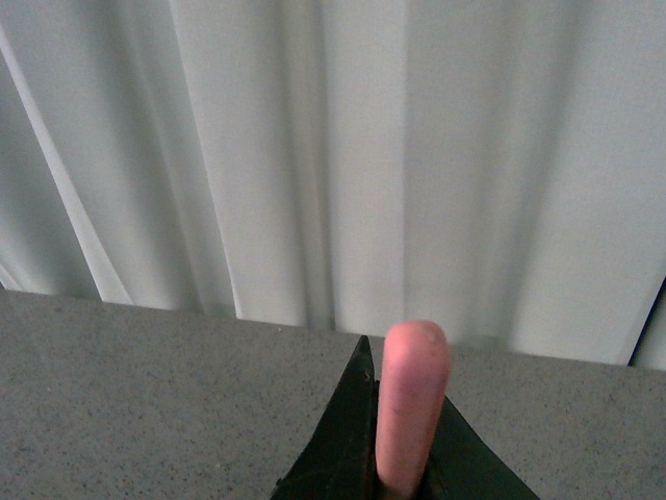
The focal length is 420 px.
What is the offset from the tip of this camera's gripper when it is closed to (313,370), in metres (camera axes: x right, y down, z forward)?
(-0.028, 0.094, 0.319)

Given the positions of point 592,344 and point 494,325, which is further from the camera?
point 494,325

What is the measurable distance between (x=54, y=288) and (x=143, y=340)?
203 mm

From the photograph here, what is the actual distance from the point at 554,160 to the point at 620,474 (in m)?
0.247

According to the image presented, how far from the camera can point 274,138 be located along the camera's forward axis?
0.373 meters

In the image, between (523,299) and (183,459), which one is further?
(523,299)

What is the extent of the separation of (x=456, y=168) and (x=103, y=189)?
13.99 inches

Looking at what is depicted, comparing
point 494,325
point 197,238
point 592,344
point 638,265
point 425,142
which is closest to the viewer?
point 425,142

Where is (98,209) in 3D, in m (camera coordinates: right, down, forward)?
(-0.255, -0.050, 0.447)

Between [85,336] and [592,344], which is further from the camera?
[85,336]

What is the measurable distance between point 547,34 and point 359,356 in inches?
12.76

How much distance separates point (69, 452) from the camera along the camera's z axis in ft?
1.159

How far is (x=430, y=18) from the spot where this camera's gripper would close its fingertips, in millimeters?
261

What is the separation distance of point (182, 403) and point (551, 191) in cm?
38.2

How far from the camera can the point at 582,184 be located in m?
0.329

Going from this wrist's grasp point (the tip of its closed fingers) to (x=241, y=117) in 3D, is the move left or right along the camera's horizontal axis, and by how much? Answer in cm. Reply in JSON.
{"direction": "left", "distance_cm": 8.6}

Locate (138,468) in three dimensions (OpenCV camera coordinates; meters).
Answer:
(-0.160, 0.174, 0.336)

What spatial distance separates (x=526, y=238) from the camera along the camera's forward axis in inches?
15.22

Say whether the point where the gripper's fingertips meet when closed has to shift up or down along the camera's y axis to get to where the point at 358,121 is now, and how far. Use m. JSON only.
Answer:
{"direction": "up", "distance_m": 0.131}

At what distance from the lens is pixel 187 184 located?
473mm

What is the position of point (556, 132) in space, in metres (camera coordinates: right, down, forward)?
(0.176, -0.097, 0.326)

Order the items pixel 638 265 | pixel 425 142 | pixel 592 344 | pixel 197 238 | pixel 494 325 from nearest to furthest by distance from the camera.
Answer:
pixel 425 142 → pixel 638 265 → pixel 592 344 → pixel 494 325 → pixel 197 238

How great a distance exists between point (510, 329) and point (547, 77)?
9.96 inches

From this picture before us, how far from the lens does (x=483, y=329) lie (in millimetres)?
462

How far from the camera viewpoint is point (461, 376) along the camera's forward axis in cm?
40.3

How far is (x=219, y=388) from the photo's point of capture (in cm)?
40.6

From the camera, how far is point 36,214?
0.514 metres
